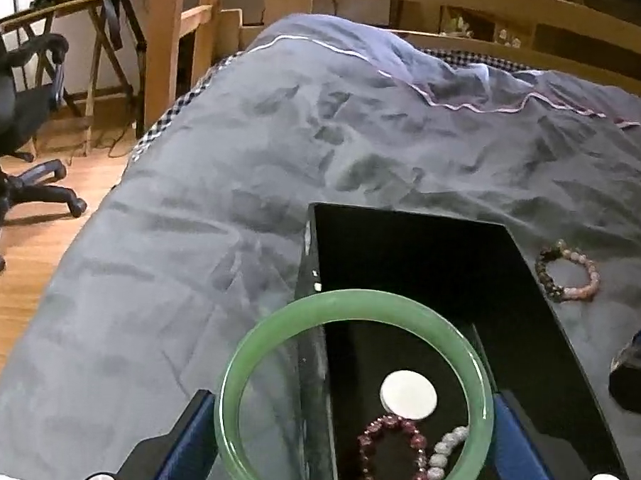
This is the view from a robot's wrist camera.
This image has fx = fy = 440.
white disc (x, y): (409, 395)
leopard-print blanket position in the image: Leopard-print blanket not found
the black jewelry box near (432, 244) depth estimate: 9.6 in
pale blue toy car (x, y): Not in frame
